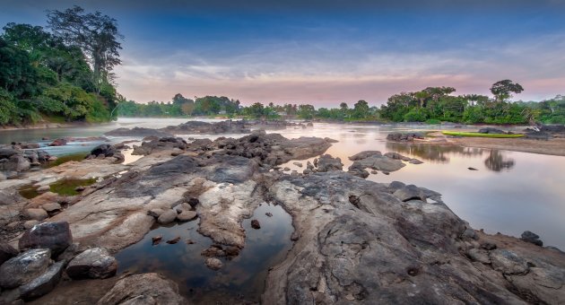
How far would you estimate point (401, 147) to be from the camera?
3164 cm

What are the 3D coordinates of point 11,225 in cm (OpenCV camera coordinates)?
(-863, 232, 806)

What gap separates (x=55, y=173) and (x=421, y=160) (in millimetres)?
27318

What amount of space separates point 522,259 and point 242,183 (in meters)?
10.5

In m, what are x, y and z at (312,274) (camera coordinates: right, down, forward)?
(0.65, 2.63, 5.48)

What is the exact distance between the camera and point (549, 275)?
5820 millimetres

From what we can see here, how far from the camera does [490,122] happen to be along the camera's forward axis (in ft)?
224

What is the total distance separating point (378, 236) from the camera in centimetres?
644

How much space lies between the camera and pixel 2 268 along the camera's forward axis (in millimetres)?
5066

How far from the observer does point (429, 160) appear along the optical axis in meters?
23.2

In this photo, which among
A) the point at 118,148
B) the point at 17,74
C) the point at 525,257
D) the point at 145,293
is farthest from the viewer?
the point at 17,74

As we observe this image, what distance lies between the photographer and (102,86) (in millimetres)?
67938

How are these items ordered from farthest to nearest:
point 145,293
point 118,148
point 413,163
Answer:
1. point 118,148
2. point 413,163
3. point 145,293

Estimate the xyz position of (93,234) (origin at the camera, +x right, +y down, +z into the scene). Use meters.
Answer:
(-5.60, 2.43, 7.52)

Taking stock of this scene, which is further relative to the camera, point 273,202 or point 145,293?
point 273,202

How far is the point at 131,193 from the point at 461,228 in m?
12.2

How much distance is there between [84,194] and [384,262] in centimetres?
1231

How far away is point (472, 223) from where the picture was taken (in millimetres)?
9781

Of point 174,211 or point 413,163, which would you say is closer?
point 174,211

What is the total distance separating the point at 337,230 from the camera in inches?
271

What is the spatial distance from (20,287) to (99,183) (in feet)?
28.7

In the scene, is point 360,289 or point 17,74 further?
point 17,74

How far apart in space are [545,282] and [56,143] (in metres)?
37.7
